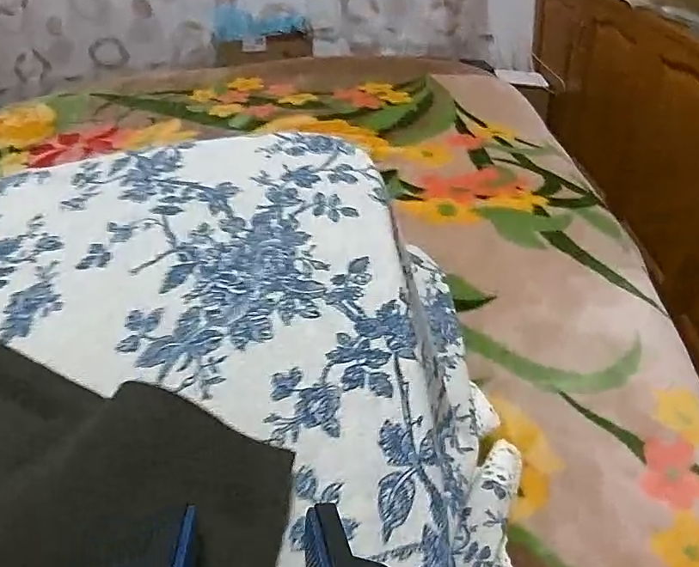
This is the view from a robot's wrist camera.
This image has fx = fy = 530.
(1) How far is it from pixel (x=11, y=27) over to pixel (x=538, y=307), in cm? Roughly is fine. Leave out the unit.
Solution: 206
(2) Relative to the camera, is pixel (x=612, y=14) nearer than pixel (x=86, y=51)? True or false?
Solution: True.
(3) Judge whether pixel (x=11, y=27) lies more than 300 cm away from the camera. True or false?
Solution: False.
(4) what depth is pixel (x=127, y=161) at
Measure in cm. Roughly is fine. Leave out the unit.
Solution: 27
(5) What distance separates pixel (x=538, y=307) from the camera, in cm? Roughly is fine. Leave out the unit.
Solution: 57
